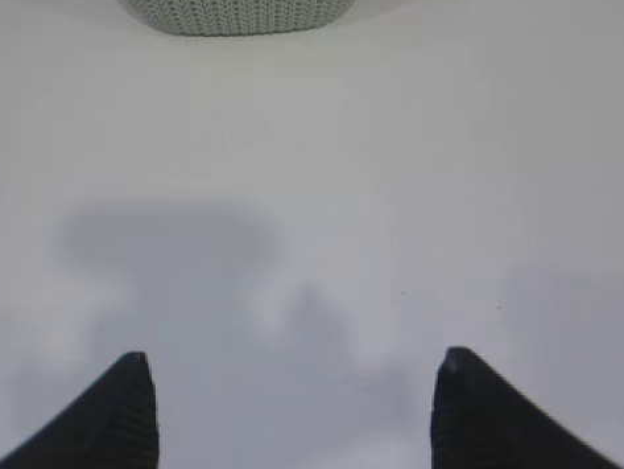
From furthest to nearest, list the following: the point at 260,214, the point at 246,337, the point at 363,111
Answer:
the point at 363,111 → the point at 260,214 → the point at 246,337

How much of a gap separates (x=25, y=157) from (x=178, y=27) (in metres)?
0.102

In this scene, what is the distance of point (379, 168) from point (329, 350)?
9.4 cm

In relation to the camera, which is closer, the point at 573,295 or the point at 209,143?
the point at 573,295

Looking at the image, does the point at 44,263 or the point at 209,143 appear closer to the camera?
the point at 44,263

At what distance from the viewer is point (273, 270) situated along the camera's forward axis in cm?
29.6

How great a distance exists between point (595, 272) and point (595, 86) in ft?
0.342

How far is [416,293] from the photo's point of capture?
0.294 metres

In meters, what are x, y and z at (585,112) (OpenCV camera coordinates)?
(0.139, -0.062, 0.335)

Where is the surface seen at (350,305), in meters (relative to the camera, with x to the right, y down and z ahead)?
(0.017, 0.032, 0.291)

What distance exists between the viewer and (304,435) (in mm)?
268

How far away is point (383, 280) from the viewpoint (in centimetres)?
29.6

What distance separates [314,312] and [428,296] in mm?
52

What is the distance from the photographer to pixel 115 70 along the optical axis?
0.337 metres

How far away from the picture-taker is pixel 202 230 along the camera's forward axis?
0.303 metres

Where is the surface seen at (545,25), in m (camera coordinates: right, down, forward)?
(0.127, -0.113, 0.357)

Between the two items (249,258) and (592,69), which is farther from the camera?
(592,69)

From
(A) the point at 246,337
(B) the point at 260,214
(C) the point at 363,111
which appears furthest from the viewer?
(C) the point at 363,111

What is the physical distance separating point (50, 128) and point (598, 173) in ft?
0.888

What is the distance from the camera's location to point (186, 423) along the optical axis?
26.8 cm

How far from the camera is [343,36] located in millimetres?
351

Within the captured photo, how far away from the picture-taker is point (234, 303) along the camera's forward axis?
28.9 cm
